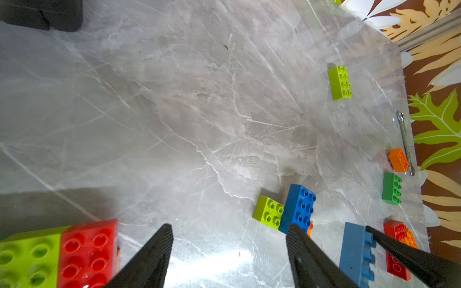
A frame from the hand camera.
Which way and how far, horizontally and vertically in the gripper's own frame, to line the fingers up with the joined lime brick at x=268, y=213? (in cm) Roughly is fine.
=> Right 5 cm, down 9 cm.
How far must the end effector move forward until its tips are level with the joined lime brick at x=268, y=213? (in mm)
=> About 91 mm.
